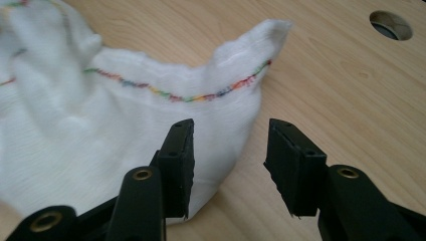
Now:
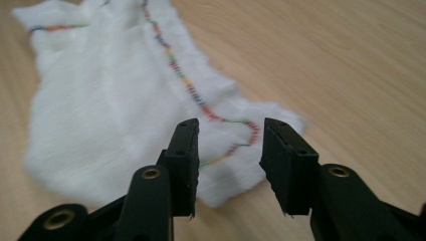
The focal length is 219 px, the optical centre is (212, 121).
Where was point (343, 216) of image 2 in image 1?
on the gripper
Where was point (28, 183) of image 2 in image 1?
out of view
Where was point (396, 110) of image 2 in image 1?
[319, 141]
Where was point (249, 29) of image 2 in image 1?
[165, 50]
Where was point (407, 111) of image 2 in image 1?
[330, 141]
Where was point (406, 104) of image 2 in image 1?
[330, 133]
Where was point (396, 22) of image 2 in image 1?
[326, 35]
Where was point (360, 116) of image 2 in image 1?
hidden
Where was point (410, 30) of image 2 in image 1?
[339, 44]
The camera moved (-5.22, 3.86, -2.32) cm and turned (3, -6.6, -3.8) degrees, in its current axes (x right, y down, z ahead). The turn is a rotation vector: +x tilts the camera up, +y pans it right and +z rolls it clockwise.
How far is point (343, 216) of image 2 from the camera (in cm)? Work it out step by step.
Same point in image 1: it moves with the camera, so can't triangulate
Depth by eye ≈ 5.1 cm
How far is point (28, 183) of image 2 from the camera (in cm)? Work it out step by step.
Same point in image 1: out of view, so can't triangulate
Depth by eye ≈ 13.7 cm
